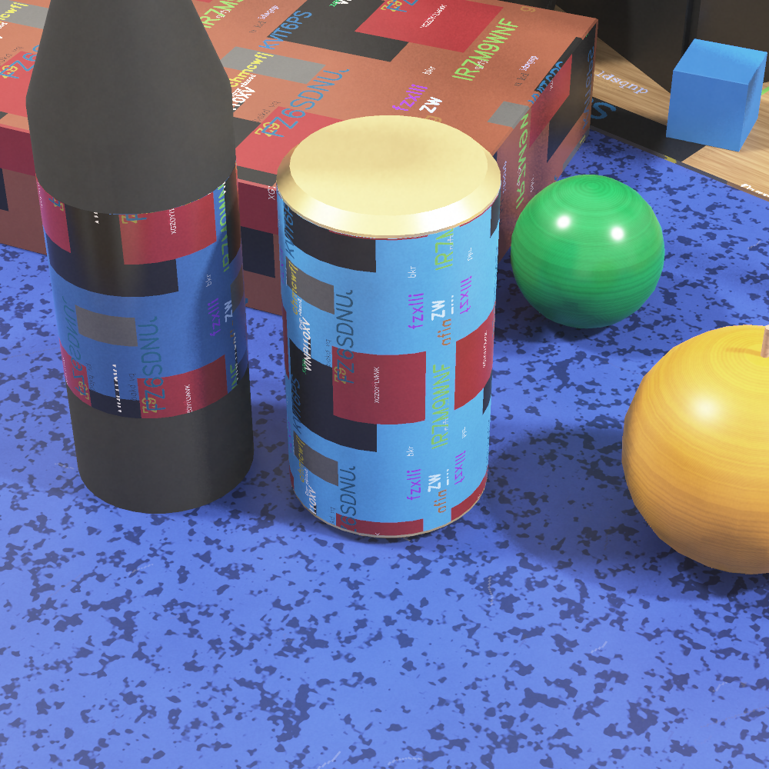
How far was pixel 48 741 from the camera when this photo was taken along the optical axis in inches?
19.18

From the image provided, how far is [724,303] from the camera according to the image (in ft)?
2.16

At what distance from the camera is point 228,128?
502 millimetres

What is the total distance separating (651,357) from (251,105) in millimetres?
183

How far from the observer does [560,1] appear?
0.86m

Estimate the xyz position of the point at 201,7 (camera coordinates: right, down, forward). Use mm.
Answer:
(-78, -162, 737)

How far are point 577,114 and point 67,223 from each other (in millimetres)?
300

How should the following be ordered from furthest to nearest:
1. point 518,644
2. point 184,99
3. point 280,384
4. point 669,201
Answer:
1. point 669,201
2. point 280,384
3. point 518,644
4. point 184,99

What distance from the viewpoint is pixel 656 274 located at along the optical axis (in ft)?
2.05

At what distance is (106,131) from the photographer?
1.571 ft

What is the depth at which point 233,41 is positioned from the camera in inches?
27.99

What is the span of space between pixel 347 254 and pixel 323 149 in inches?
1.63

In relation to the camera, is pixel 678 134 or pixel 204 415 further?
pixel 678 134

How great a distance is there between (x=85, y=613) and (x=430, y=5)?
33.3cm

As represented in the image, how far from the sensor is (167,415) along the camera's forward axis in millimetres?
540

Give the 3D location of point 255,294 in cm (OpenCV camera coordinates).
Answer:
(-4.9, -3.4, 65.1)

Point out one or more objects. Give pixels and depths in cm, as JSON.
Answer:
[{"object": "ball", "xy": [587, 251], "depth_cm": 60.8}]

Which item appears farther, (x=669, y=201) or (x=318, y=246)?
(x=669, y=201)
